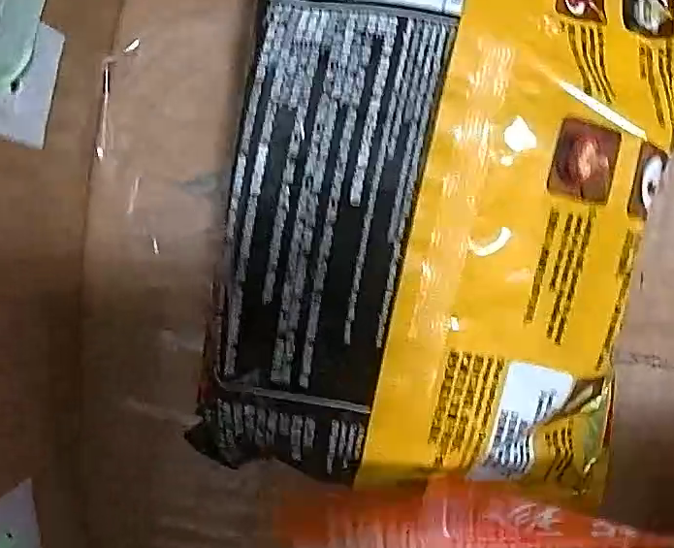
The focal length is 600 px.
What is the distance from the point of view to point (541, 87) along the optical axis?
115 millimetres

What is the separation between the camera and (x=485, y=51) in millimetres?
115

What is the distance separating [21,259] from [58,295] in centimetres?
2.0

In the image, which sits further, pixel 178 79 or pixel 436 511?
pixel 178 79

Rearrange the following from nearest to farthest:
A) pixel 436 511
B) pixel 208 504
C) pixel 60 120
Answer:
1. pixel 436 511
2. pixel 60 120
3. pixel 208 504

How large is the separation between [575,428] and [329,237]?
7.1 centimetres

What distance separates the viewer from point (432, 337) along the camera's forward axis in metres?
0.12

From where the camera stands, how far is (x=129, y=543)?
164mm

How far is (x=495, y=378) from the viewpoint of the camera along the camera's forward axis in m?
0.12

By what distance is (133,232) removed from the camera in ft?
0.53

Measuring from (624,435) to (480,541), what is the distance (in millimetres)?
79

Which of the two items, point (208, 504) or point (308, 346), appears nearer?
point (308, 346)

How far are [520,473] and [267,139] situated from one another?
9.4 cm

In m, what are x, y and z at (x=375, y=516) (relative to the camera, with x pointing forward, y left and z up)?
(0.113, -0.007, -0.048)

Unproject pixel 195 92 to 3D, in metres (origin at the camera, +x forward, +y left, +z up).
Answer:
(0.160, 0.040, 0.052)

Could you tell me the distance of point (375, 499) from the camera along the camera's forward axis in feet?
0.39

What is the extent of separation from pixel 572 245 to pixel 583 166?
0.056 ft

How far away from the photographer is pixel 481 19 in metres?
0.12

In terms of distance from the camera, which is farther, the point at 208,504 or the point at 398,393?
the point at 208,504

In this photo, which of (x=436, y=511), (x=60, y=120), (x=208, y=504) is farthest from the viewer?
(x=208, y=504)

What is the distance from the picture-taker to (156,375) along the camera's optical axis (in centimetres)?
16.2

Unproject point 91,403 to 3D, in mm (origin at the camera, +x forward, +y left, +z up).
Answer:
(163, 73, -35)

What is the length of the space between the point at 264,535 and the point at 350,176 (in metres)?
0.11
